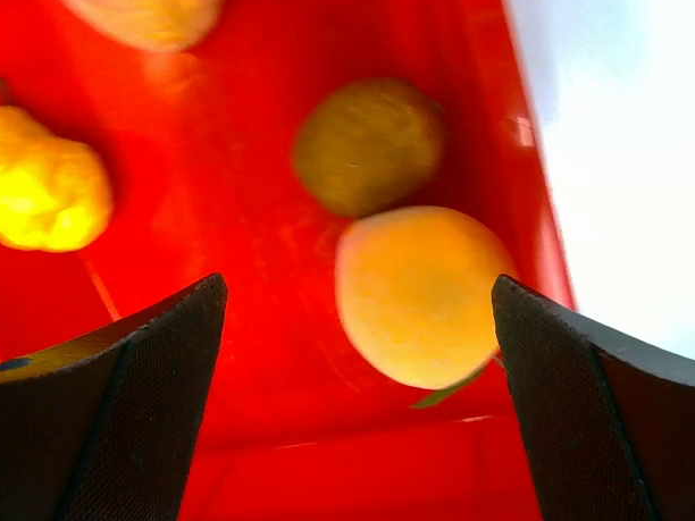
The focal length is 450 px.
**Could you estimate how far the point at column 421, row 128 is from the camera?**
17.6 centimeters

**Taking depth into account, what's the distance between the point at column 688, row 14 and the point at column 139, row 164?**
26.7 centimeters

**Q: distance between the point at column 569, row 115 and the point at column 421, row 128?**
7.4 centimeters

**the depth at the point at column 139, row 164?**
24.7 centimeters

**Could you estimate how far the point at column 579, row 282 is from the camera?**
21.4 centimeters

**What distance is the point at column 688, row 14 from the camera at?**
17.5 centimeters

**What depth would a depth sensor at the camera report for the point at column 569, row 115?**
19.5 centimeters

